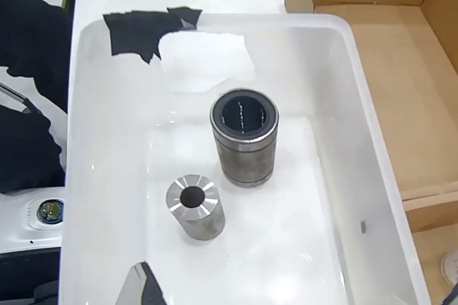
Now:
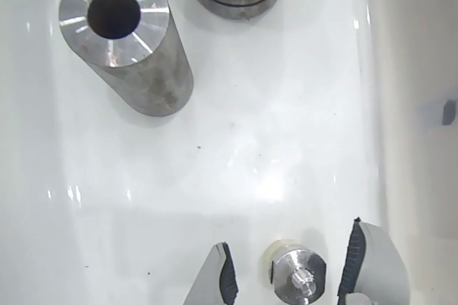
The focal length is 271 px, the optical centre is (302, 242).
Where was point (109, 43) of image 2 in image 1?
[189, 209]
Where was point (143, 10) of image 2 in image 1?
[207, 194]
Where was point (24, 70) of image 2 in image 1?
[130, 218]
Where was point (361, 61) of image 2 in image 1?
[322, 201]
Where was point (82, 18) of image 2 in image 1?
[177, 199]
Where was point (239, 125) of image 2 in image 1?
[251, 242]
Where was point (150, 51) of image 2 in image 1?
[208, 213]
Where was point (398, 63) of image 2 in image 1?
[341, 201]
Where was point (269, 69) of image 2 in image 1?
[268, 211]
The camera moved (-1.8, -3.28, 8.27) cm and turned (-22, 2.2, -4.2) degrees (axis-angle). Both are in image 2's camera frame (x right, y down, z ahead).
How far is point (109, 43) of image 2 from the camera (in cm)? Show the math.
In image 1: (189, 209)
Lens distortion: too large to triangulate
Estimated depth ~ 8.8 cm
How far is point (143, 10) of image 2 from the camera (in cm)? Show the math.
In image 1: (207, 194)
Lens distortion: too large to triangulate
Estimated depth ~ 8.9 cm
